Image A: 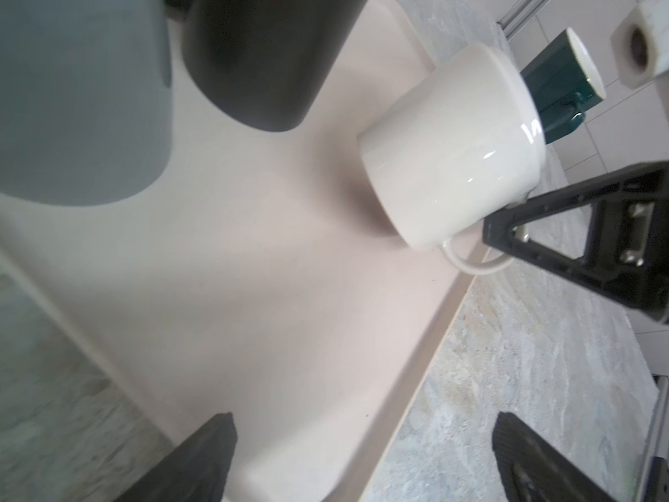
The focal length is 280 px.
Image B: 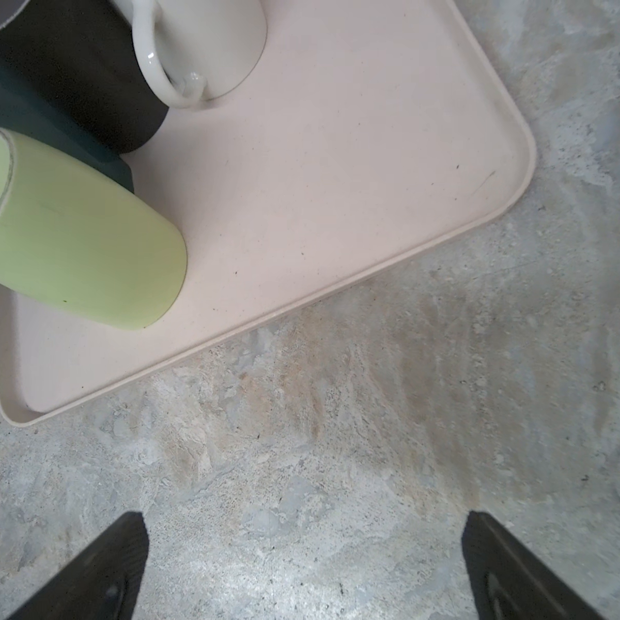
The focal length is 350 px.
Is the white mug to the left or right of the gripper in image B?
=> Left
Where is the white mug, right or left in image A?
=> Right
